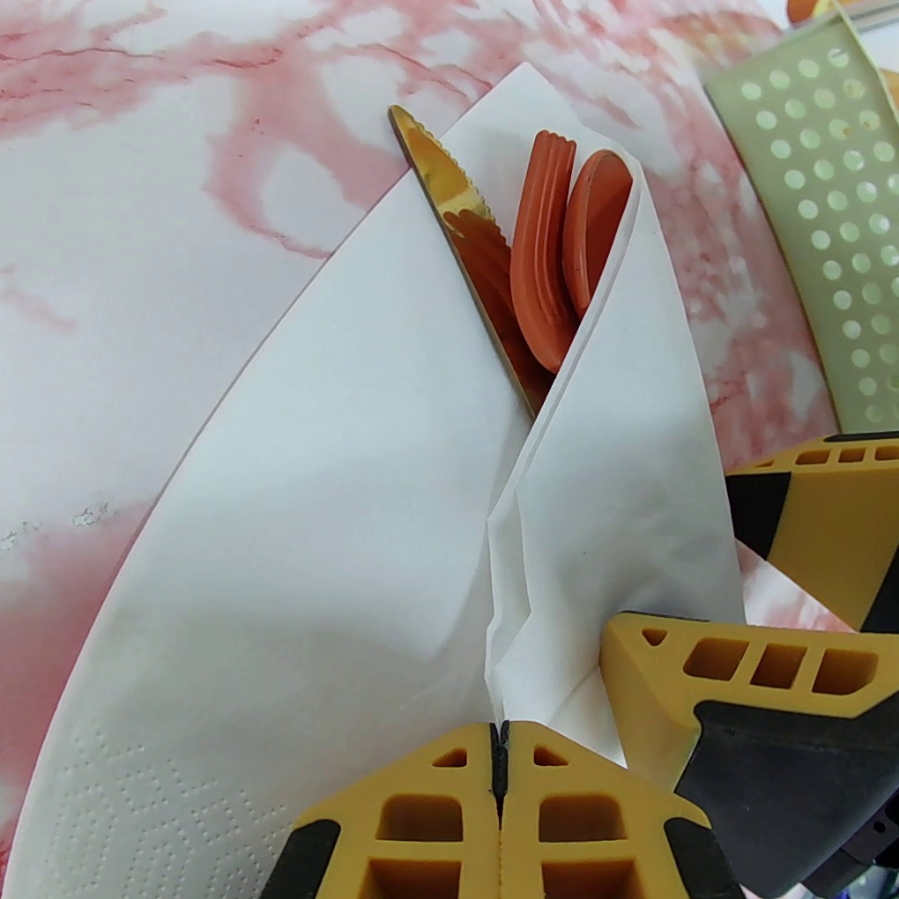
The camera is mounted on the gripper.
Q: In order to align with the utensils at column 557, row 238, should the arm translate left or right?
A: right
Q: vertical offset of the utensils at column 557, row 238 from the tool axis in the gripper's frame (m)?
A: up by 0.069 m
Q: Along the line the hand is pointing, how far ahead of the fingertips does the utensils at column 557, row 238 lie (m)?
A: approximately 0.056 m
